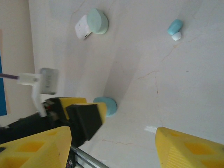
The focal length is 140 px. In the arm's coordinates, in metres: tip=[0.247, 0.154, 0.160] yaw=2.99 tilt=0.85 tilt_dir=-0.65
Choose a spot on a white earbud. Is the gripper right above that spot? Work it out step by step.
White earbud: pixel (176, 36)
Spot straight below the gripper: (185, 100)
Offset right in the image ≈ -0.014 m
Offset up in the image ≈ 0.092 m
Image right, in the arm's axes = (cos(yaw), sin(yaw)) = (cos(2.99), sin(2.99)) = (-0.989, 0.151)
Image up, in the arm's axes = (-sin(yaw), cos(yaw)) = (-0.151, -0.989)
Move = offset right · image right + offset up · image up = -0.014 · (-0.989, 0.151) + 0.092 · (-0.151, -0.989) = (0.000, -0.093) m
Goal = tip + move = (0.247, 0.154) + (0.000, -0.093) = (0.247, 0.061) m
Distance to move = √(0.000² + (-0.093)²) = 0.093 m
Lined up (within 0.02 m)? 0.093 ≥ 0.02, so no
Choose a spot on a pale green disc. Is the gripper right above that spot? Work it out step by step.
Pale green disc: pixel (98, 21)
Spot straight below the gripper: (185, 100)
Offset right in the image ≈ -0.165 m
Offset up in the image ≈ 0.143 m
Image right, in the arm's axes = (cos(yaw), sin(yaw)) = (cos(2.99), sin(2.99)) = (-0.989, 0.151)
Image up, in the arm's axes = (-sin(yaw), cos(yaw)) = (-0.151, -0.989)
Move = offset right · image right + offset up · image up = -0.165 · (-0.989, 0.151) + 0.143 · (-0.151, -0.989) = (0.142, -0.166) m
Goal = tip + move = (0.247, 0.154) + (0.142, -0.166) = (0.389, -0.012) m
Distance to move = √(0.142² + (-0.166)²) = 0.218 m
Lined up (within 0.02 m)? 0.218 ≥ 0.02, so no
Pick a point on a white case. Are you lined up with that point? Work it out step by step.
White case: pixel (81, 28)
Spot straight below the gripper: (185, 100)
Offset right in the image ≈ -0.235 m
Offset up in the image ≈ 0.144 m
Image right, in the arm's axes = (cos(yaw), sin(yaw)) = (cos(2.99), sin(2.99)) = (-0.989, 0.151)
Image up, in the arm's axes = (-sin(yaw), cos(yaw)) = (-0.151, -0.989)
Move = offset right · image right + offset up · image up = -0.235 · (-0.989, 0.151) + 0.144 · (-0.151, -0.989) = (0.211, -0.178) m
Goal = tip + move = (0.247, 0.154) + (0.211, -0.178) = (0.458, -0.024) m
Distance to move = √(0.211² + (-0.178)²) = 0.276 m
Lined up (within 0.02 m)? 0.276 ≥ 0.02, so no
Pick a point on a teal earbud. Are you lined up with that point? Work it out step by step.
Teal earbud: pixel (175, 26)
Spot straight below the gripper: (185, 100)
Offset right in the image ≈ -0.015 m
Offset up in the image ≈ 0.103 m
Image right, in the arm's axes = (cos(yaw), sin(yaw)) = (cos(2.99), sin(2.99)) = (-0.989, 0.151)
Image up, in the arm's axes = (-sin(yaw), cos(yaw)) = (-0.151, -0.989)
Move = offset right · image right + offset up · image up = -0.015 · (-0.989, 0.151) + 0.103 · (-0.151, -0.989) = (-0.001, -0.104) m
Goal = tip + move = (0.247, 0.154) + (-0.001, -0.104) = (0.246, 0.050) m
Distance to move = √((-0.001)² + (-0.104)²) = 0.104 m
Lined up (within 0.02 m)? 0.104 ≥ 0.02, so no
